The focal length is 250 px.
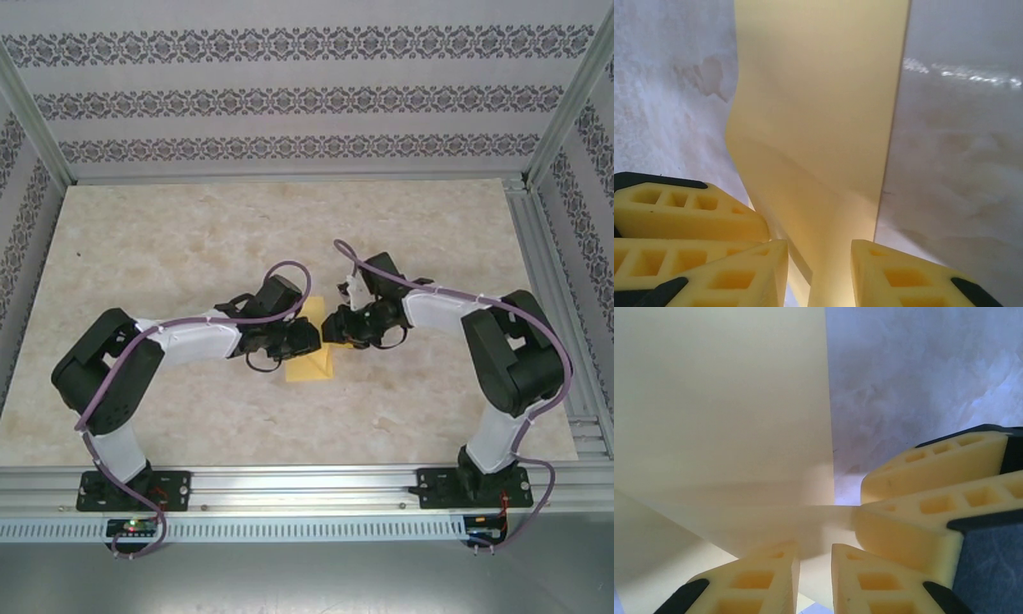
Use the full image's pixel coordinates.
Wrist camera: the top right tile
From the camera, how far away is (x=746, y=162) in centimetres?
16.1

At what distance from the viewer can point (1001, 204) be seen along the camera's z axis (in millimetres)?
74

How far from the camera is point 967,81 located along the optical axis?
72 mm

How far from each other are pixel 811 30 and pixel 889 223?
85 mm

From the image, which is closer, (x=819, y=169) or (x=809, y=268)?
(x=819, y=169)

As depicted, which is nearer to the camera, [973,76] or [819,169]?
[973,76]

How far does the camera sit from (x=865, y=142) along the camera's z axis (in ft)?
0.326

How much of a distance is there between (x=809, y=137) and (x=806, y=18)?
50 mm

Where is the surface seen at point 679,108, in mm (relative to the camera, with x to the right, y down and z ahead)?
(-117, -40, 210)

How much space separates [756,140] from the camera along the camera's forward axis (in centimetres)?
14.7

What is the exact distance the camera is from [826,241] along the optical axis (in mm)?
129

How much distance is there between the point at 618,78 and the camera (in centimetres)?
30.8

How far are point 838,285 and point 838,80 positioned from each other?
0.338 feet

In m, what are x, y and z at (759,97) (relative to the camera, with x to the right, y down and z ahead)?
(-0.032, -0.032, 0.135)

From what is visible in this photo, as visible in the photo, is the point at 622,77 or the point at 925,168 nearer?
the point at 925,168

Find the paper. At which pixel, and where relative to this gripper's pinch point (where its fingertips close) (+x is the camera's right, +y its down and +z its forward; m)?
[819, 96], offset (-0.001, -0.061, 0.015)

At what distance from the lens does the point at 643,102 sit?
0.267 meters
